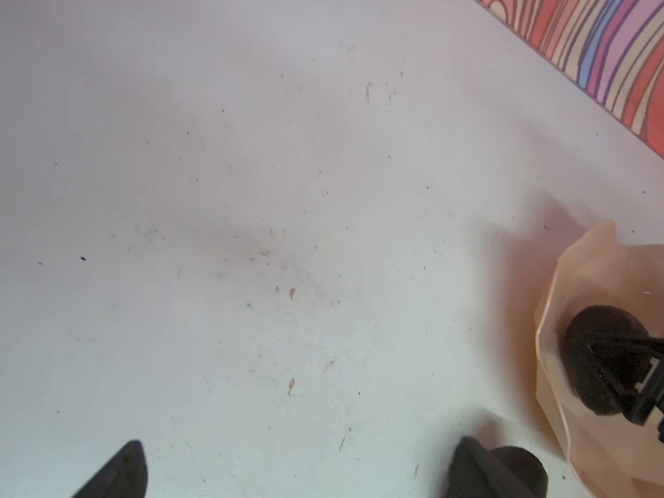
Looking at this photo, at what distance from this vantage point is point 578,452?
13.48 inches

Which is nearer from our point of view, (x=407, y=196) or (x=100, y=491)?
(x=100, y=491)

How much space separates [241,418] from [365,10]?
0.374m

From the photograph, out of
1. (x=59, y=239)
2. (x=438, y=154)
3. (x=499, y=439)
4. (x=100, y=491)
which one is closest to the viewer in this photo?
(x=100, y=491)

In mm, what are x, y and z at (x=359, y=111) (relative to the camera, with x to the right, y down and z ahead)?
(24, -119, 346)

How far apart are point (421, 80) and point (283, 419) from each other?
33.4 cm

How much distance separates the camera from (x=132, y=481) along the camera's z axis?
0.272 feet

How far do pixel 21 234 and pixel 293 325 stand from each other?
0.185 metres

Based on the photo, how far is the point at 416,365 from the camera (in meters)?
0.313

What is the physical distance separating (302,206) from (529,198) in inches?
10.76

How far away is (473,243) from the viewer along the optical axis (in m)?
0.373

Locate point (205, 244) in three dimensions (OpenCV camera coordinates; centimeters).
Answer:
(-9.2, -0.3, 25.5)

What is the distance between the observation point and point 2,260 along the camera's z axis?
0.199 m

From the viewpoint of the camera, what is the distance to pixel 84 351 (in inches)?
8.19

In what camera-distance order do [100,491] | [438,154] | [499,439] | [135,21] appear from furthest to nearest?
[438,154] > [499,439] > [135,21] > [100,491]

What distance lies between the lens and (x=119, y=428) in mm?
208

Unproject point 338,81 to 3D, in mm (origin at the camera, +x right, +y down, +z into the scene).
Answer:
(4, -145, 343)

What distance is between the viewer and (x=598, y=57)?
52.6cm

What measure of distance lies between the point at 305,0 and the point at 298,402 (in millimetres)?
335

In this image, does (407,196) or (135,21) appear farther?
(407,196)

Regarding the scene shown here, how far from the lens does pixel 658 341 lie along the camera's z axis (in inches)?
11.93

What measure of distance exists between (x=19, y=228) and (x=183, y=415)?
0.149 metres

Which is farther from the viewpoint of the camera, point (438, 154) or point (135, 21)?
point (438, 154)
